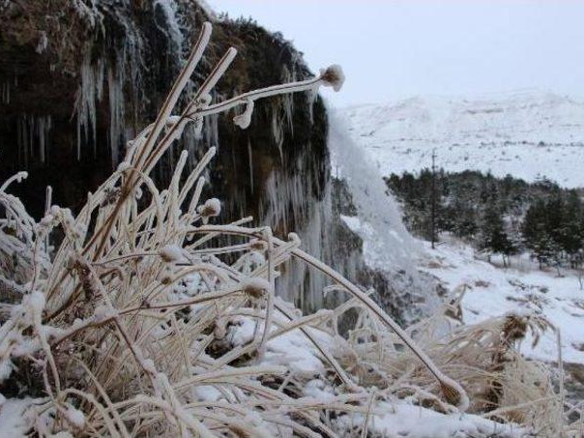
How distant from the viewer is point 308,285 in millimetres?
5159

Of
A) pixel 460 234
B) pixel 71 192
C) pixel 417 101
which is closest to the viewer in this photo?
pixel 71 192

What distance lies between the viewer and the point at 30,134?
11.7 feet

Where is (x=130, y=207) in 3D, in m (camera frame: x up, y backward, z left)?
(0.02, -0.98, 0.30)

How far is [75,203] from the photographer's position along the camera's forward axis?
4.05m

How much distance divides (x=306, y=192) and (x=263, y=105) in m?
0.89

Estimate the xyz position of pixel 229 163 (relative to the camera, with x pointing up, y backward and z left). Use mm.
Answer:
(455, -4369, 514)

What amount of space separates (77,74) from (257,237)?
9.30 ft

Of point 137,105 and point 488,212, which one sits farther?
point 488,212

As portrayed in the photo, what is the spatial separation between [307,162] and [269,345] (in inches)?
132

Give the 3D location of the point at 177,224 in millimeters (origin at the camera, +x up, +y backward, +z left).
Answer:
(-10, -880, 190)

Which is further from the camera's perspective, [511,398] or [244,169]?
[244,169]

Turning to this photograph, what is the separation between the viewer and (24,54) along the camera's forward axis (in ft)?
9.78

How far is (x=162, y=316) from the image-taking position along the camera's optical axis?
0.76 meters

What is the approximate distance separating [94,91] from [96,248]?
274 cm

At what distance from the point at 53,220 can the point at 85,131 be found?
2.93m

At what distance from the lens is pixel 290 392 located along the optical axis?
1.15m

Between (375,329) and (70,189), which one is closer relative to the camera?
(375,329)

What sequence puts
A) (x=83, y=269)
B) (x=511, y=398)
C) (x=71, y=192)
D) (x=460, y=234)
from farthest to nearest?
(x=460, y=234) → (x=71, y=192) → (x=511, y=398) → (x=83, y=269)

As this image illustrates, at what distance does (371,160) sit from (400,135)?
5319 centimetres

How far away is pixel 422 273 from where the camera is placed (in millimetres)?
7328

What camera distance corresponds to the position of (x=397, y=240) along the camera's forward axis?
18.9ft

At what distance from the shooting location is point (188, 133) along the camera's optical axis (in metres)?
3.73
